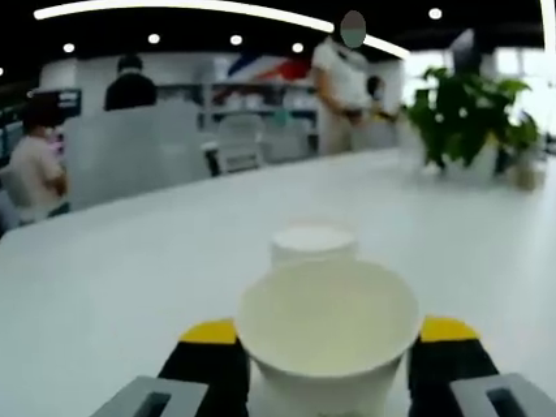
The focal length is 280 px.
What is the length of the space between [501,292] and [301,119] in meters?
5.857

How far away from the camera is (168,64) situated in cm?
428.9

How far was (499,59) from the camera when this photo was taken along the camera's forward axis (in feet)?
11.294

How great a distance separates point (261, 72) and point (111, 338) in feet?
19.372

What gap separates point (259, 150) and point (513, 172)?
2.406 m

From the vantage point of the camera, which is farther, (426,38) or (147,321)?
(426,38)

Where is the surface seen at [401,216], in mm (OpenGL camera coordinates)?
(196, -14, -412)

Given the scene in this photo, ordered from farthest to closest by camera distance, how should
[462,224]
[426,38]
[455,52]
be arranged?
[426,38], [455,52], [462,224]

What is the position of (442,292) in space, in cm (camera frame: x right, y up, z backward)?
(14.7, -7.9, -21.3)

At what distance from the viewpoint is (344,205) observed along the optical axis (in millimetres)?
494

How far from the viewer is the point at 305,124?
5.751 metres

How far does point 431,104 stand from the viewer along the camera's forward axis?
53.4cm

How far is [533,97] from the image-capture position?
10.157ft

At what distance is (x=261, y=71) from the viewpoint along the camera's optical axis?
530.6 cm

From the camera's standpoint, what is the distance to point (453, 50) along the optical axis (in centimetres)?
166.1

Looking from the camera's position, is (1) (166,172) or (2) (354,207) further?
(1) (166,172)

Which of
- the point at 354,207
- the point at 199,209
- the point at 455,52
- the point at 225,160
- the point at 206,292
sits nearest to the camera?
the point at 206,292

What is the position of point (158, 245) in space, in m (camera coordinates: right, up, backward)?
(-0.175, -0.054, -0.376)

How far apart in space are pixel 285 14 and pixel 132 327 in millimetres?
4255

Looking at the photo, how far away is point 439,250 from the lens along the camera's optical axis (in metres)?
0.288

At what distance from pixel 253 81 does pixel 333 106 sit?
4.331 metres

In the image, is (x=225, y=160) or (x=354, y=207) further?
(x=225, y=160)

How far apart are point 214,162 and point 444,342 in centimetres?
271.0
